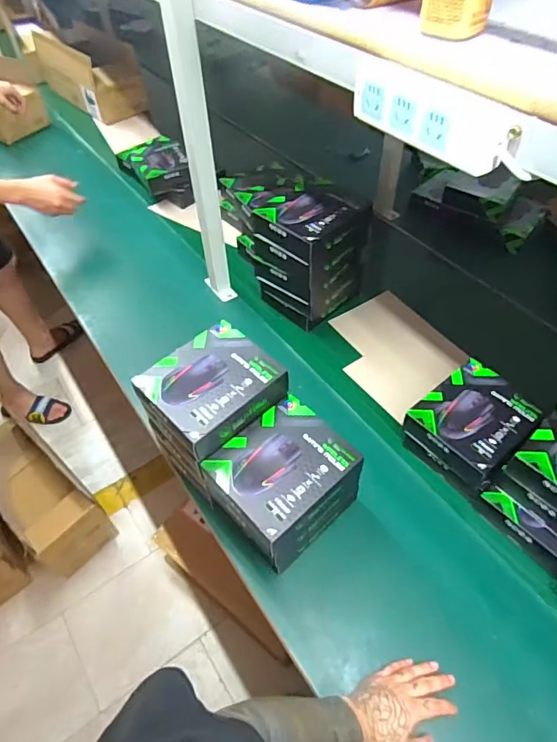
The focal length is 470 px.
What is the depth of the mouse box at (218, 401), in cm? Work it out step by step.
Opposite edges: (157, 427), (260, 348)
Actual span ≈ 20.1 cm
Span in pixels = √((260 - 157)² + (427 - 348)²) = 130 px
Distance from the camera = focal length × actual span / span in pixels = 470 × 20.1 / 130 = 72.7 cm
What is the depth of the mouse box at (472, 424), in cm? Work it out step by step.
Opposite edges: (505, 381), (434, 462)
Actual span ≈ 18.7 cm
Span in pixels = √((505 - 434)² + (462 - 381)²) = 108 px
Distance from the camera = focal length × actual span / span in pixels = 470 × 18.7 / 108 = 81.4 cm
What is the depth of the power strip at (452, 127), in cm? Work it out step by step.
Opposite edges: (354, 89), (530, 174)
Actual span ≈ 18.8 cm
Span in pixels = √((530 - 354)² + (174 - 89)²) = 195 px
Distance from the camera = focal length × actual span / span in pixels = 470 × 18.8 / 195 = 45.3 cm
